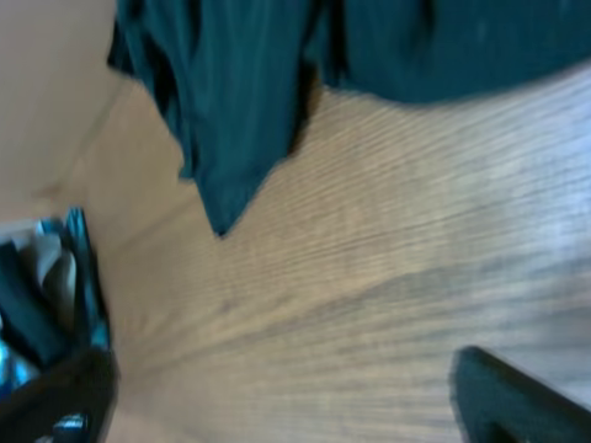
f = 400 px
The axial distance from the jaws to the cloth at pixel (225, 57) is 213mm.
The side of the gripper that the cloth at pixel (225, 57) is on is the left.
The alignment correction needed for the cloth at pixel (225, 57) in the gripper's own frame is 39mm left and 60mm up.
